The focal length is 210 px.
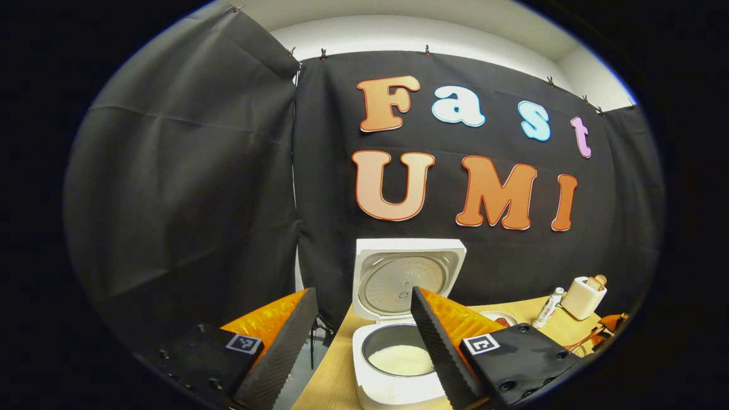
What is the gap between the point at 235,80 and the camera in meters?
0.45

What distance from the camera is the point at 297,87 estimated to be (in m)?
0.82

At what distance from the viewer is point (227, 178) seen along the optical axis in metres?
0.50

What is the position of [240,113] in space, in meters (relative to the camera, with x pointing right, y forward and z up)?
(-0.410, 0.512, 0.346)

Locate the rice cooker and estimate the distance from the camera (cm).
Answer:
[400,333], 42.1 cm

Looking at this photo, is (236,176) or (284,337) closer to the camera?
(284,337)

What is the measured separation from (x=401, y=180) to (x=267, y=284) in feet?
2.37

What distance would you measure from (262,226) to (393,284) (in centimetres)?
53.1

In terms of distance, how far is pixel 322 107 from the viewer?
830 mm

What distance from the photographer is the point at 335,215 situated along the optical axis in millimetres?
902

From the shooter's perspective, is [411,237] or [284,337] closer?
[284,337]

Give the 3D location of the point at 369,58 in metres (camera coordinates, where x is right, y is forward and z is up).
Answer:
(0.027, 0.746, 0.825)

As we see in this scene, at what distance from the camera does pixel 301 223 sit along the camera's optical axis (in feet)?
2.99

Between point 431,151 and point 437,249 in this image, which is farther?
point 431,151

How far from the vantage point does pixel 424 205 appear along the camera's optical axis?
0.76 metres

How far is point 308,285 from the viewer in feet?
3.10

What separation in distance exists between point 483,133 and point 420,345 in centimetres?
87.9

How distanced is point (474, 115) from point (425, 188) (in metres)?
0.42
